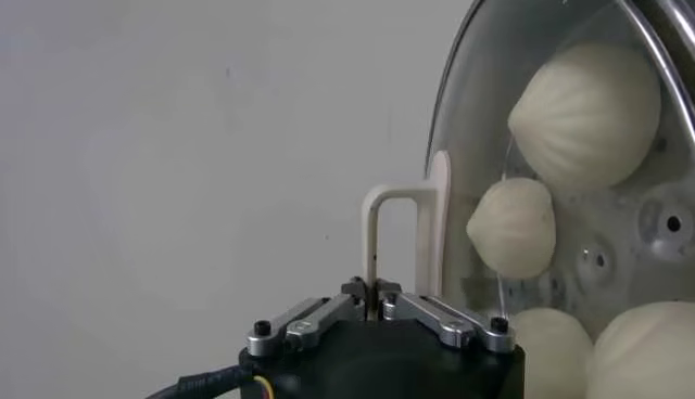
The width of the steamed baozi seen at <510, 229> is 6 centimetres.
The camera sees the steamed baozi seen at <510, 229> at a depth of 25 centimetres.
